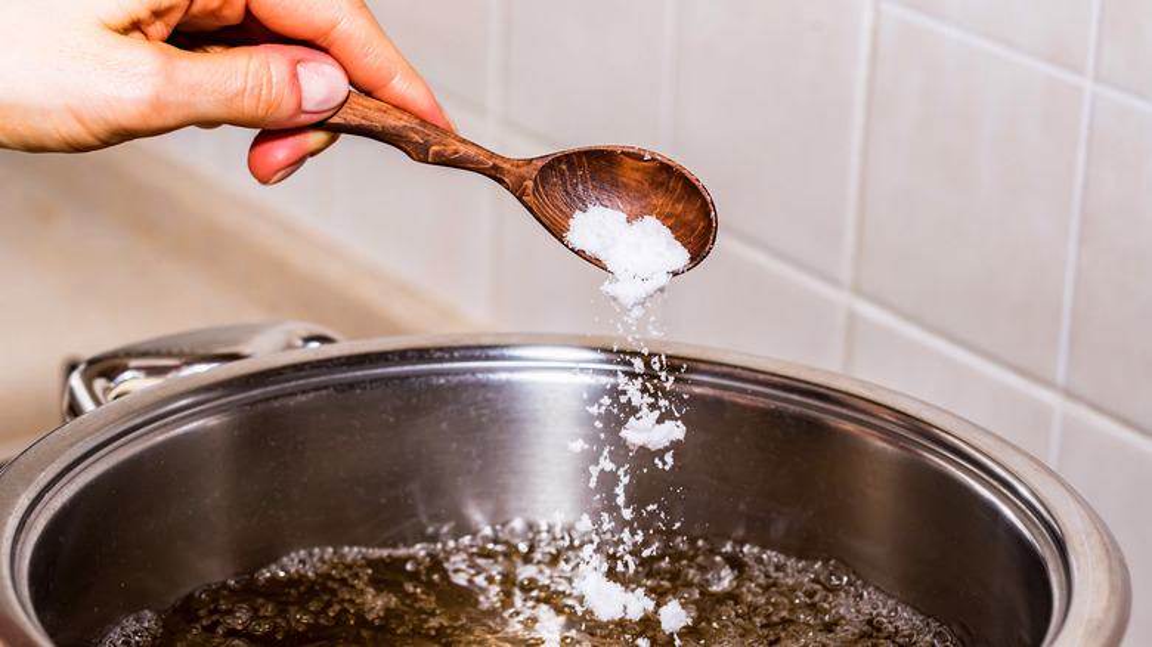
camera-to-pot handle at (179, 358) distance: 80.0 cm.
